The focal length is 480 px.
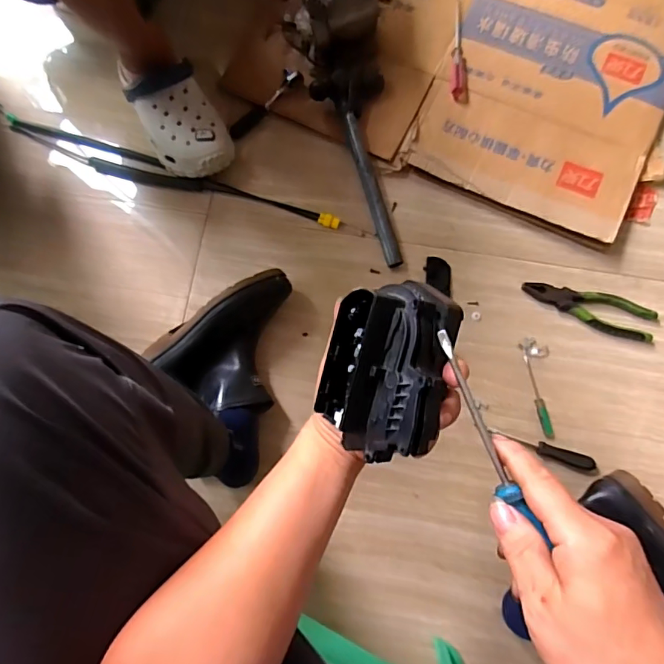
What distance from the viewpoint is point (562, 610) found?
239 mm

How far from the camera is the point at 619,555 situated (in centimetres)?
24.0

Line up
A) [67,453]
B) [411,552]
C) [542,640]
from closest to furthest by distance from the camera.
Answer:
[542,640] → [67,453] → [411,552]

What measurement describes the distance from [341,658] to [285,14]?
3.211 feet

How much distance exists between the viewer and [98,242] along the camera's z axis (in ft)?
2.62

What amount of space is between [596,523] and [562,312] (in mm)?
549

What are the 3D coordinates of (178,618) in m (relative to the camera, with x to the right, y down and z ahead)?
(-0.098, 0.183, 0.307)

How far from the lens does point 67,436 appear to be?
0.944ft

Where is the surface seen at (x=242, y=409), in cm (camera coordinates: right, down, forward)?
(-12.4, 10.8, 66.5)

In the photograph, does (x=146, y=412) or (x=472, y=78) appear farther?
(x=472, y=78)

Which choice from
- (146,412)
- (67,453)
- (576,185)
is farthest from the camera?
(576,185)

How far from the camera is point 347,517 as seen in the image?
0.71 m

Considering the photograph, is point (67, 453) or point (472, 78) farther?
point (472, 78)

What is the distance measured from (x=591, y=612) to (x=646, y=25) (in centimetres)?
97.1

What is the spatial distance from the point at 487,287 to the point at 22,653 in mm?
687

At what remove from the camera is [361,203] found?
0.78 m

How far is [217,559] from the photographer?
1.095 feet

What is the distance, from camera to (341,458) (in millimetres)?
385

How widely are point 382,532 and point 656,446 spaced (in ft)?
1.40

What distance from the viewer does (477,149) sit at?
0.78 meters

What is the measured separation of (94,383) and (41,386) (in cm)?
3.7

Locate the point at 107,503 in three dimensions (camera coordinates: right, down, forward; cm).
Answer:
(-14.3, 11.0, 30.6)
